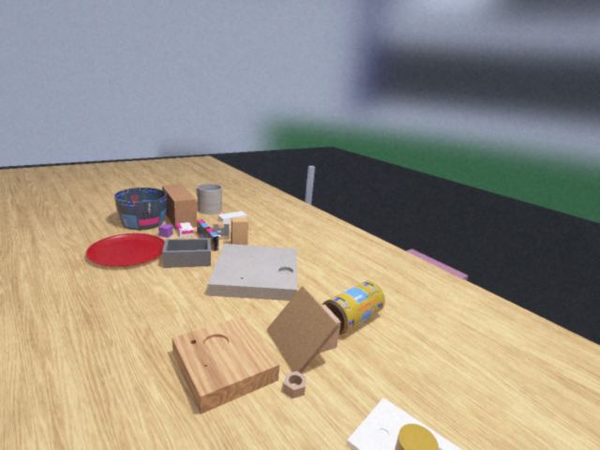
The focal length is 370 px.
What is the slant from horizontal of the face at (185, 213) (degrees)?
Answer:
90
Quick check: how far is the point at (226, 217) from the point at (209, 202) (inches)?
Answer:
4
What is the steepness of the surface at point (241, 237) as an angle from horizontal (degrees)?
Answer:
90
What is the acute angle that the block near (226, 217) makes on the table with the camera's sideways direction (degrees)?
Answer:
36
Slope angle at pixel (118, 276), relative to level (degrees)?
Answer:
0
